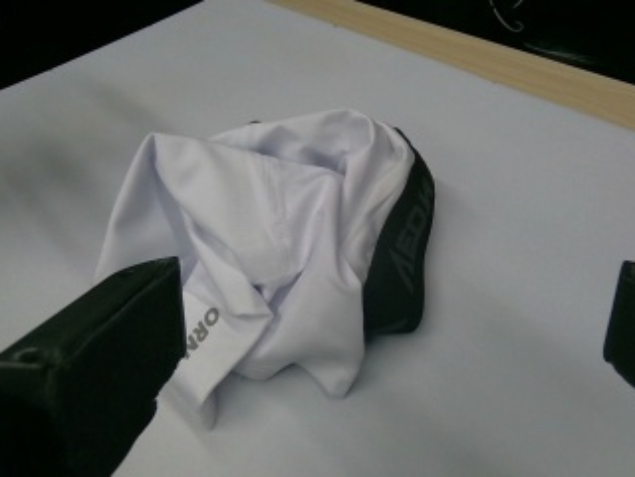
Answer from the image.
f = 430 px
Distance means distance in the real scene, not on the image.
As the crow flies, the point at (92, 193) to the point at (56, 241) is 4.7 cm.
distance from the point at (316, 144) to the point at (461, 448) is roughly 17.2 cm
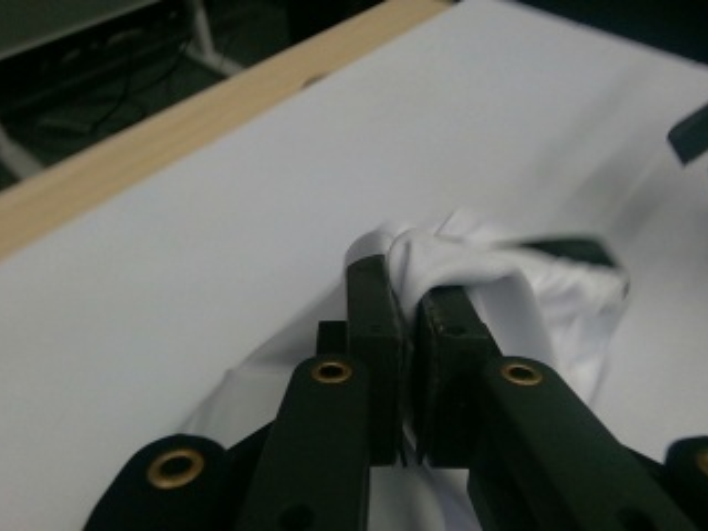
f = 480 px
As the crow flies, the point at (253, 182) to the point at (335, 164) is 6.6 cm.
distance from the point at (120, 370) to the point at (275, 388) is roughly 8.9 cm
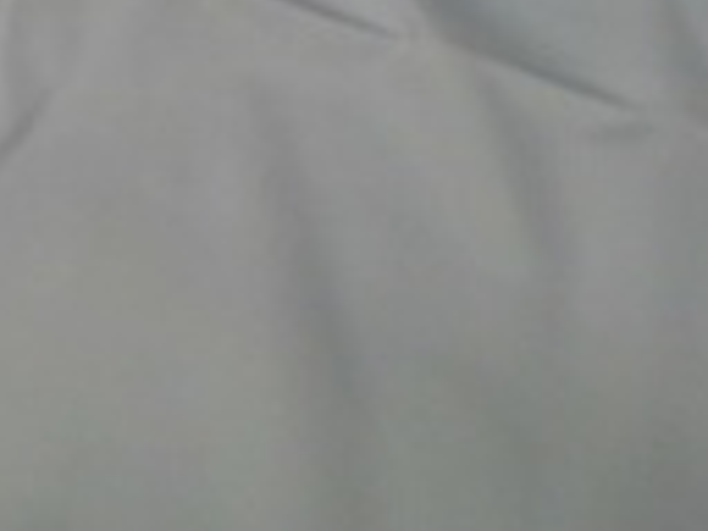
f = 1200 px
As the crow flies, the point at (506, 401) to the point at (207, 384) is 4.5 cm.
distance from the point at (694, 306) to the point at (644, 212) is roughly 1.9 cm
